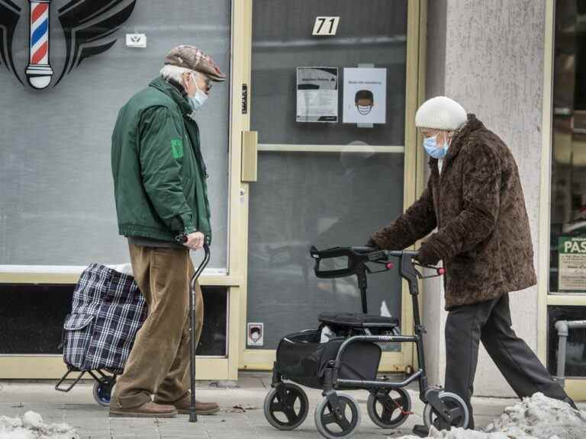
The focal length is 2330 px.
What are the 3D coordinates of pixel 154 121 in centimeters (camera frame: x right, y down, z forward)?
(-73, -52, 1237)

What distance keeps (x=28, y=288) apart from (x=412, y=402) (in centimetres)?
263

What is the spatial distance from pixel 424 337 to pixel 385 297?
716 millimetres

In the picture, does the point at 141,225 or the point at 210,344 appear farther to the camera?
the point at 210,344

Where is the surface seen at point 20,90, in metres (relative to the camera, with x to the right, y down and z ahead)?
(-1.82, -0.86, 15.58)

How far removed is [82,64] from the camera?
15.7 meters

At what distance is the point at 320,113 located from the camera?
16391 millimetres

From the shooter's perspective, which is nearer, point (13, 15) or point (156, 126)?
point (156, 126)

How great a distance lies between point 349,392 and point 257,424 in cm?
299

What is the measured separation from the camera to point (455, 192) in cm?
1191

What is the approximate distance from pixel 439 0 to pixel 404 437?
217 inches

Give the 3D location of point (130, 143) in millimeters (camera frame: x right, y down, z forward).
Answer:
(-866, -405, 12461)

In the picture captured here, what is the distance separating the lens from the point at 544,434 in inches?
429

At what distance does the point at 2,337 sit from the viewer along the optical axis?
15297mm

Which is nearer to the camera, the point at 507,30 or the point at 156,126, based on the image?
the point at 156,126

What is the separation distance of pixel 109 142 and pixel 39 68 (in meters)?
0.71

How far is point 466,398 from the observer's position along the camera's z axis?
1184 cm

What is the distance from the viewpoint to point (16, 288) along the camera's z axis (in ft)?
50.2

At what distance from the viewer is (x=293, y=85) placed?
53.7 feet

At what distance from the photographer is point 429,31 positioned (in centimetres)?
1620

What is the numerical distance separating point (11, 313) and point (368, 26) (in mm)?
3329
